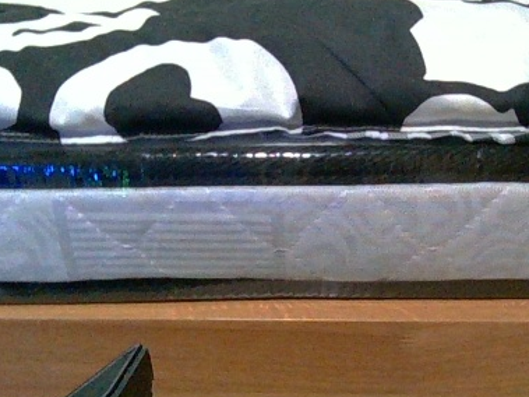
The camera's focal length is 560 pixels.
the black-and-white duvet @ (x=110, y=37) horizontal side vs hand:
left
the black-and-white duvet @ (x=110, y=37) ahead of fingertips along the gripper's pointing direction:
25.3 cm
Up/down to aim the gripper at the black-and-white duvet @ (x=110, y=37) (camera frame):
up
